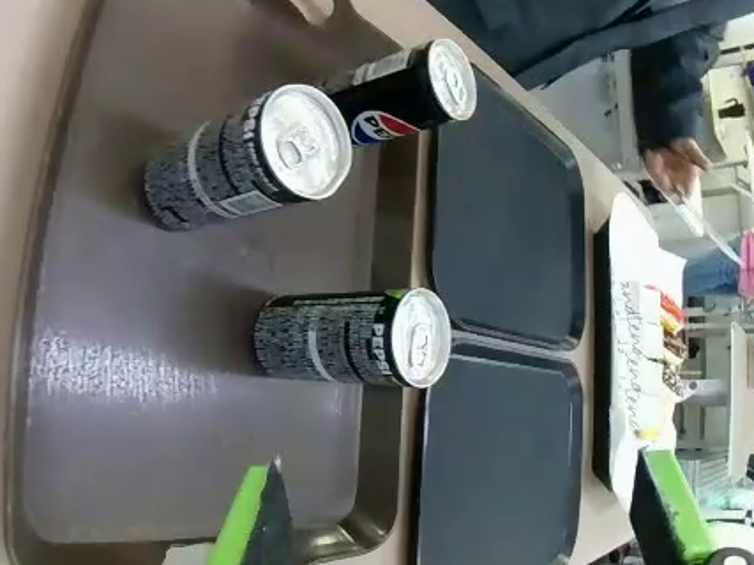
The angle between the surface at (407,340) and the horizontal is 3 degrees.
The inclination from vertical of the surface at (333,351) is 4 degrees.
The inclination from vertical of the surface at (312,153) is 86 degrees.
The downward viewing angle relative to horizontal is 40 degrees.
